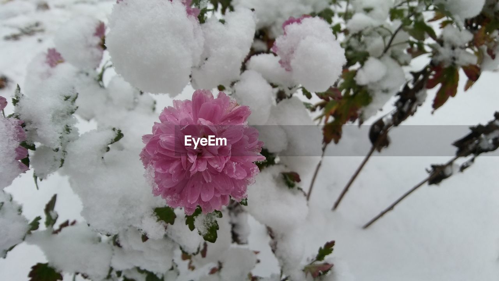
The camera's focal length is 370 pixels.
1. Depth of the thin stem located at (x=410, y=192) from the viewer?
Roughly 0.22 meters from the viewpoint.
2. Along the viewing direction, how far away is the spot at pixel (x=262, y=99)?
The spot at pixel (x=262, y=99) sits about 0.15 meters away.
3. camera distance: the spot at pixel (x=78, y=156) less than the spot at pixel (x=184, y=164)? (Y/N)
N.
